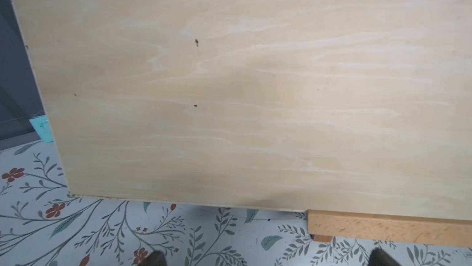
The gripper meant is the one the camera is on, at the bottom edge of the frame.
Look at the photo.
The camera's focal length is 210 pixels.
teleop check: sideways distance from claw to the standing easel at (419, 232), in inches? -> right by 5.0 inches
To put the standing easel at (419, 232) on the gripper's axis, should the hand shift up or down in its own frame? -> down
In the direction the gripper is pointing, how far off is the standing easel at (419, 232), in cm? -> around 5.8 centimeters
